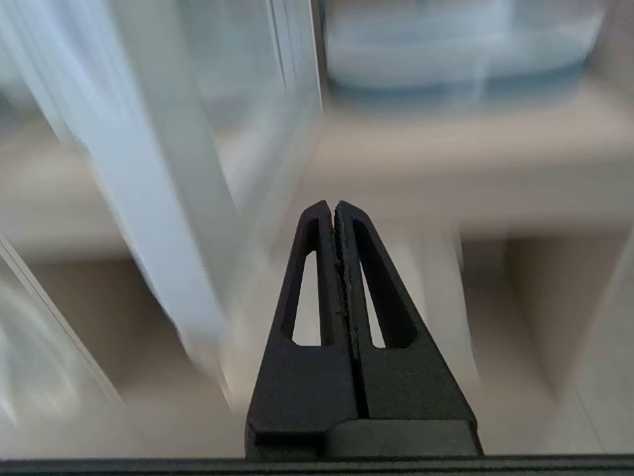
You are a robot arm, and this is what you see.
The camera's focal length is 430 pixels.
Of the surface at (603, 242) and the surface at (107, 331), the one farther from the camera is the surface at (107, 331).
Of the surface at (594, 192) and the surface at (491, 264), the one farther from the camera is the surface at (491, 264).
The camera is separated from the surface at (545, 330) by 82 centimeters.
Going straight from the surface at (603, 242) to the surface at (545, 330) covers 27 centimeters.
distance from the surface at (594, 192) to the surface at (491, 264) is roughly 53 centimeters
The camera's distance to the surface at (177, 418) comes out to 88 centimeters.
The vector from the surface at (107, 331) to the surface at (177, 418) has a length of 23 centimeters.
Along the camera's viewing axis, the surface at (139, 366) is 90 centimeters out.
